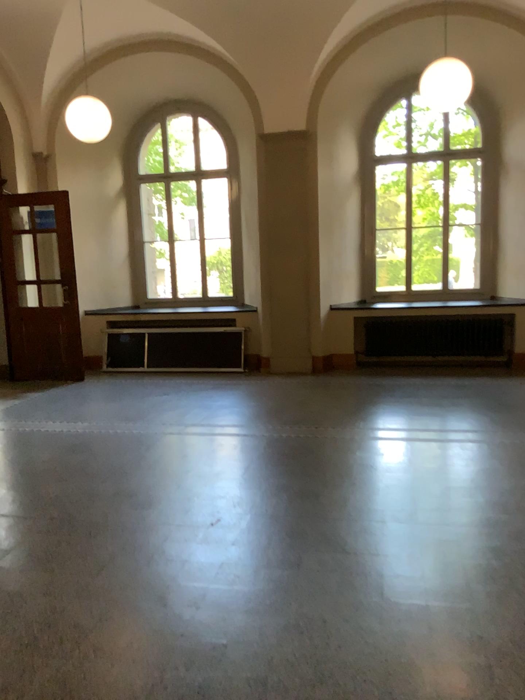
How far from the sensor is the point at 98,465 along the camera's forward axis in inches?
177

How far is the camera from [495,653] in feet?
7.25

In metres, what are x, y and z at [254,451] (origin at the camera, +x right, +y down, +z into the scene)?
(-0.06, 0.89, 4.73)

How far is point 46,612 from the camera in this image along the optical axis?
2.58 m

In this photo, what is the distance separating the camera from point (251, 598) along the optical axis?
2627 mm

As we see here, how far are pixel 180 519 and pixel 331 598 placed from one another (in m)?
1.21

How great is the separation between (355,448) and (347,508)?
3.81 feet

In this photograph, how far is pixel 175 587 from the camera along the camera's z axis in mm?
2746

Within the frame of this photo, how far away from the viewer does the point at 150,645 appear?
2324mm

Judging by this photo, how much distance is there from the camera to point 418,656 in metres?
2.20

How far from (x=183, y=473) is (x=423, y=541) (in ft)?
6.14

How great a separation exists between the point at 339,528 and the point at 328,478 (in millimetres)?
778

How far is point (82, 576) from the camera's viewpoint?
2871 millimetres

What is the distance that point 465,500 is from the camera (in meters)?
3.62

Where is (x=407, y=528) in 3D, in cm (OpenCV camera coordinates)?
(83, 105, 328)

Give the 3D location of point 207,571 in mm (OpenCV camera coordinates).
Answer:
(-266, 1140, 2883)
